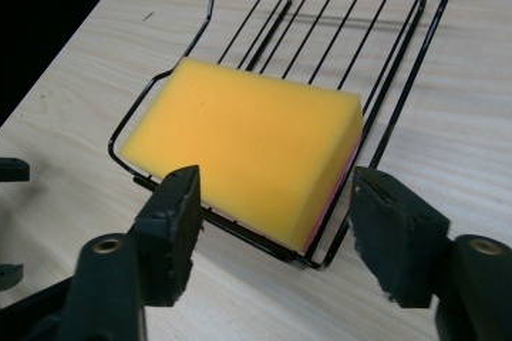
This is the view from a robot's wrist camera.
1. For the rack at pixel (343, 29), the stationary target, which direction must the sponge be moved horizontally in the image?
Right
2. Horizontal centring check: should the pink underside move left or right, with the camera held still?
Left
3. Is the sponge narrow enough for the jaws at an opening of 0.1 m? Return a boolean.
True
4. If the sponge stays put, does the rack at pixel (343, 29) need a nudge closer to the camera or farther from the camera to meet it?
Closer
